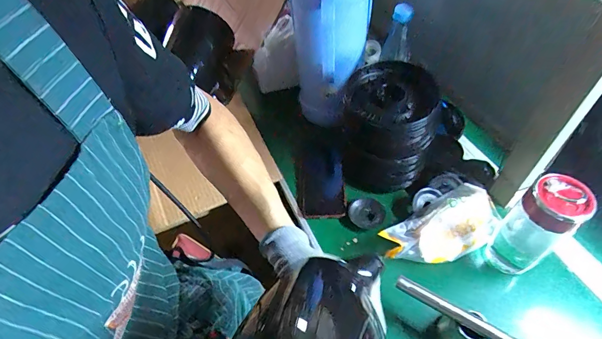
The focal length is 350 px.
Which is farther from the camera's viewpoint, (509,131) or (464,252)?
(509,131)

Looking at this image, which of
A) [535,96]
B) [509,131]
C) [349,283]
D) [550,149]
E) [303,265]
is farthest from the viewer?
[509,131]

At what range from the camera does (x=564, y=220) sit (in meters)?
0.416

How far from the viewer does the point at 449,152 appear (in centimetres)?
68.3

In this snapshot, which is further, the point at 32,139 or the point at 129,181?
the point at 129,181

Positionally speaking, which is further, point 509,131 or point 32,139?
point 509,131

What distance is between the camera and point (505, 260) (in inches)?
20.97

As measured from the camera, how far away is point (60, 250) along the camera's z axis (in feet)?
0.873

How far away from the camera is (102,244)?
0.971 feet

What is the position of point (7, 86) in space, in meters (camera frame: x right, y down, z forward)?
(-0.149, -0.042, 0.178)

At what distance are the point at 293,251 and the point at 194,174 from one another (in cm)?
33.2

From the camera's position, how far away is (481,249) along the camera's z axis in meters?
0.564

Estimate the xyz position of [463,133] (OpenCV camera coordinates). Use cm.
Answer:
(31.5, -7.0, 68.1)

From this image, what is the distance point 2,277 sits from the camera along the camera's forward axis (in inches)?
9.19

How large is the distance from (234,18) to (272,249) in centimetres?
57.2

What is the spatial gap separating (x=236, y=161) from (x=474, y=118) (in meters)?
0.481

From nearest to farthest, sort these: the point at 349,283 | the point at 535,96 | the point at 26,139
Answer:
1. the point at 26,139
2. the point at 349,283
3. the point at 535,96

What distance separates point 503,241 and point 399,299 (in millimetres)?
180

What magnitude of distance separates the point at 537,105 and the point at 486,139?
0.389 ft

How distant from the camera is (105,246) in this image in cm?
29.9

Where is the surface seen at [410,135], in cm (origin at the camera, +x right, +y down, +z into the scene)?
(16.1, -4.9, 51.5)

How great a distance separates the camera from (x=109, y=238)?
0.988 feet

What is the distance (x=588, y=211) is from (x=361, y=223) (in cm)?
29.9
